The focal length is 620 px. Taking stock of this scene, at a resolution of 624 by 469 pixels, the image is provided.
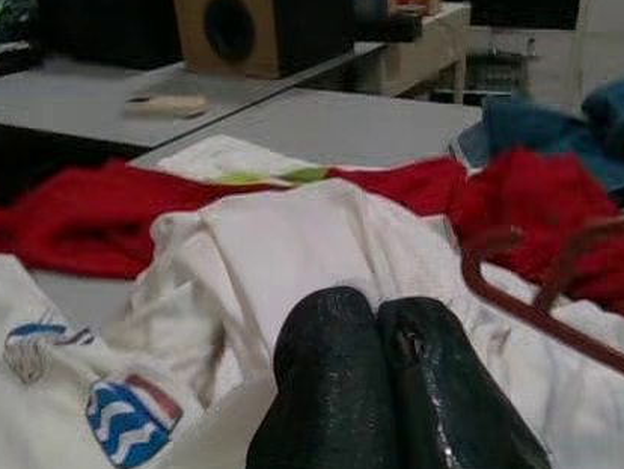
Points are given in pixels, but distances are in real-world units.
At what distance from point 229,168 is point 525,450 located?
2.021 feet

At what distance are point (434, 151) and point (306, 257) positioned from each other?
1.264ft

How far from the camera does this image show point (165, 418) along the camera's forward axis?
0.26 m

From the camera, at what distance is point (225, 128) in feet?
2.61

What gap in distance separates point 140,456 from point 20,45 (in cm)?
112.3

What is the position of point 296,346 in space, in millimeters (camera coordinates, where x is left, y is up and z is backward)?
(2, -15, -82)

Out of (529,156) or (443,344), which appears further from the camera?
(529,156)

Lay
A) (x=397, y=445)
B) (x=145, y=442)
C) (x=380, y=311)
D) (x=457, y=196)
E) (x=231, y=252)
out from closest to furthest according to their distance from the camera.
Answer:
(x=397, y=445) → (x=380, y=311) → (x=145, y=442) → (x=231, y=252) → (x=457, y=196)

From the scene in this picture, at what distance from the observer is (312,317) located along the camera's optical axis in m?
0.09

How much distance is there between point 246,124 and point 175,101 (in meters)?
0.12

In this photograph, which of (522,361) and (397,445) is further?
(522,361)

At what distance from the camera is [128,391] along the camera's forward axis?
0.899 ft

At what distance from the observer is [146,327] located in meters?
0.33

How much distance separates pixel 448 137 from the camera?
727mm

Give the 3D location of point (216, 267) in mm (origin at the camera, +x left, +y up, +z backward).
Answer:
(52, -18, -337)

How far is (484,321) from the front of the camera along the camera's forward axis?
29.9cm

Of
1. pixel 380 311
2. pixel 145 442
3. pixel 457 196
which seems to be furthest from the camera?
pixel 457 196

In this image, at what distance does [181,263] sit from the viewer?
0.35 m

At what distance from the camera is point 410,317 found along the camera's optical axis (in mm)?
82

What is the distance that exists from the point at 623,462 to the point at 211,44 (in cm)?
90.9

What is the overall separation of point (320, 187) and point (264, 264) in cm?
11.9

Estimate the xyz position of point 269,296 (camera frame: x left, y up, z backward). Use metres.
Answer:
(0.022, -0.032, -0.316)
